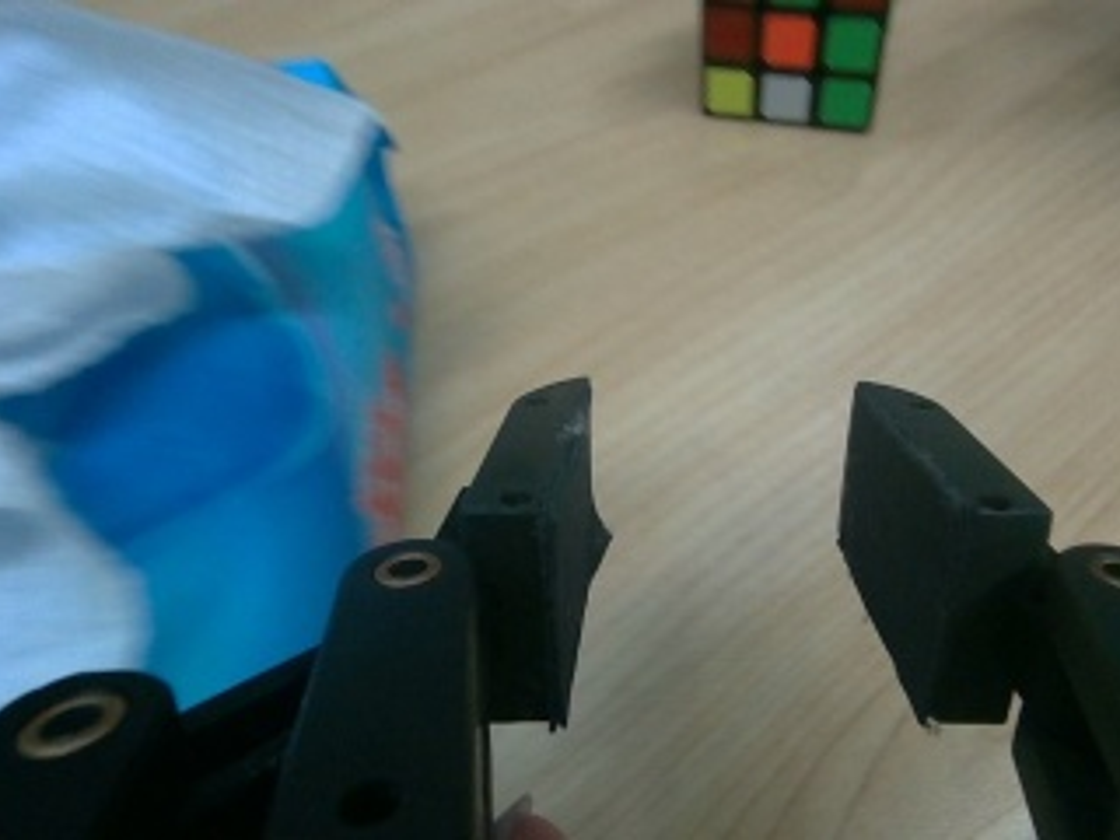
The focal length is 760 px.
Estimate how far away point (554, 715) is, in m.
0.080
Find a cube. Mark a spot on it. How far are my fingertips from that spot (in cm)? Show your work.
Where the fingertips would meet: at (720, 464), depth ≈ 11.2 cm
Cube: at (792, 50), depth ≈ 22.8 cm
Forward = object depth - fingertip depth = 22.8 - 11.2 = 11.6 cm
Right of the fingertips ≈ 3.3 cm
Down from the fingertips ≈ -11.8 cm
Total distance = sqrt(forward^2 + right^2 + down^2) = sqrt(11.6^2 + 3.3^2 + (-11.8)^2) = 16.9 cm
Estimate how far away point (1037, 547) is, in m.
0.073
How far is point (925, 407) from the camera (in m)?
0.094
